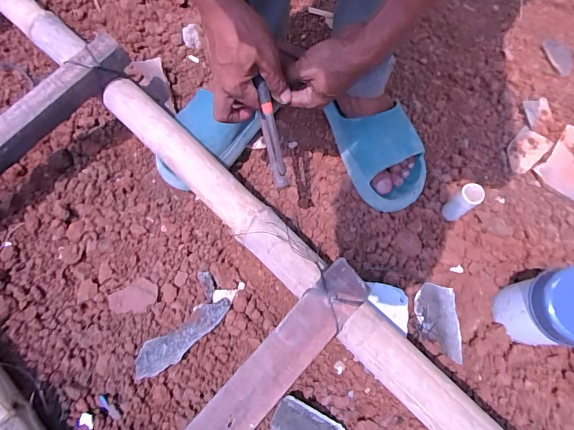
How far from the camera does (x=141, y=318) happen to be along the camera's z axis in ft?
1.789

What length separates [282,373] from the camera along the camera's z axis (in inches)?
15.80

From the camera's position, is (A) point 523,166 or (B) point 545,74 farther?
(B) point 545,74

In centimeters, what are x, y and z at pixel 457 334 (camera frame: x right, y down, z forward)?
(23.9, 16.7, 53.6)

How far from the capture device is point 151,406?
50.6 centimetres

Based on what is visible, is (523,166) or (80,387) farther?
(523,166)

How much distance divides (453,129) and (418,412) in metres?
0.483

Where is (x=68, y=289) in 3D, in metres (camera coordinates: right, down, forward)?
(-0.327, 0.111, 0.563)

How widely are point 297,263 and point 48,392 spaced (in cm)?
37.1

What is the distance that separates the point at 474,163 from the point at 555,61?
0.317 meters

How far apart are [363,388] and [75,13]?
33.81 inches

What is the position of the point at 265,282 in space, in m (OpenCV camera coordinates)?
(-0.033, 0.103, 0.576)

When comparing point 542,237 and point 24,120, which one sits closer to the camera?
point 24,120

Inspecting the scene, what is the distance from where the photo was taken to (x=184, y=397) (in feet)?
1.682

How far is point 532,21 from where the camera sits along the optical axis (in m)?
0.807

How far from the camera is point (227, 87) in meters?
0.424

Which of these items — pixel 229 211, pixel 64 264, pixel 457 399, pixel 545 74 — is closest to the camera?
pixel 457 399

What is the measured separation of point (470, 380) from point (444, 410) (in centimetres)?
15.7

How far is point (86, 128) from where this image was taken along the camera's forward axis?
0.653 m

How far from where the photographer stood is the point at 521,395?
537 mm

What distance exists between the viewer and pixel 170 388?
514 mm

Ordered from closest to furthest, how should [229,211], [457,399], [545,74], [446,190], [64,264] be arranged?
[457,399] → [229,211] → [64,264] → [446,190] → [545,74]

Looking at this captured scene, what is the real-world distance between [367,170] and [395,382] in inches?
11.97
